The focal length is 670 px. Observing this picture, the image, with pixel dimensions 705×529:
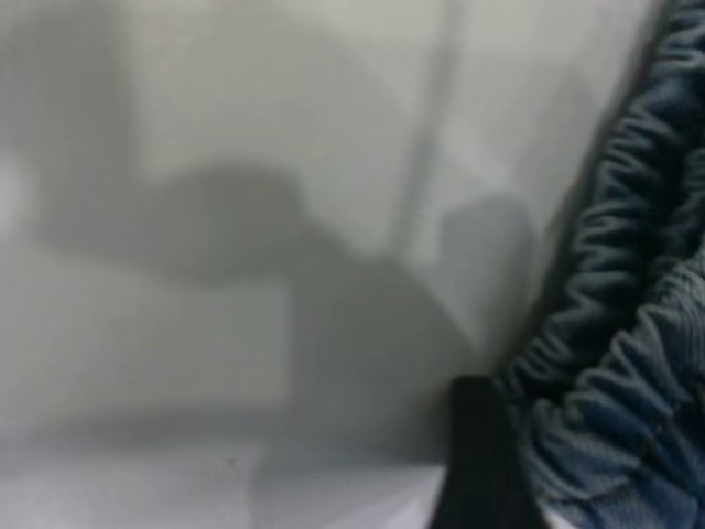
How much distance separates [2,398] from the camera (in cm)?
8.7

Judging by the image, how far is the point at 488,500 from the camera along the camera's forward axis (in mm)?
87

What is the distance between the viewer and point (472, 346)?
0.129 metres

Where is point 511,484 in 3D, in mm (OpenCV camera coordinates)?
(20, 28, 90)

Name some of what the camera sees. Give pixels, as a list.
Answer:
- gathered waistband [618, 364]

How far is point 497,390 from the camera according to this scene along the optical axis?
120 mm

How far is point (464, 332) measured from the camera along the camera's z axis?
126mm

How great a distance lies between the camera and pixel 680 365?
0.107 m

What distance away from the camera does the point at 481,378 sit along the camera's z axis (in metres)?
0.125

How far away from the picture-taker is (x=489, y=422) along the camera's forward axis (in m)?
0.107
